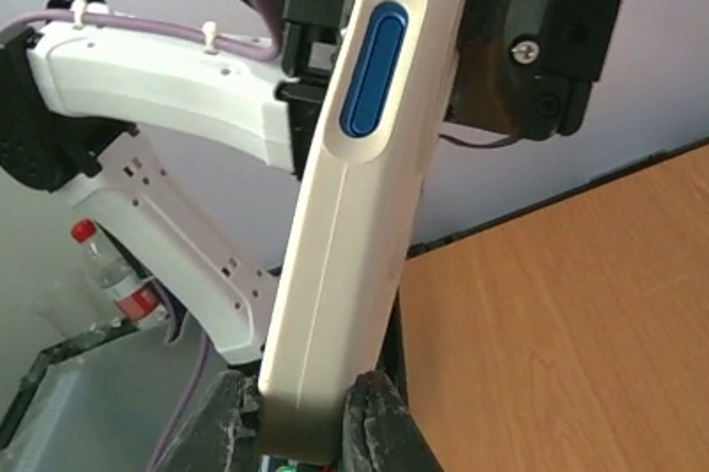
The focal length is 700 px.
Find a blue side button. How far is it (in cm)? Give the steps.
Location: (366, 96)
Endpoints: (355, 137), (393, 3)
Size in the image = sqrt((393 - 355)^2 + (137 - 3)^2) = 139 px
True size: about 1.9 cm
Distance from the camera = focal length * true size / size in the image = 700 * 1.9 / 139 = 9.6 cm
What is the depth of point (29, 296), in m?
1.12
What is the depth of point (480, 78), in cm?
20.4
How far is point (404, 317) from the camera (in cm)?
72.2
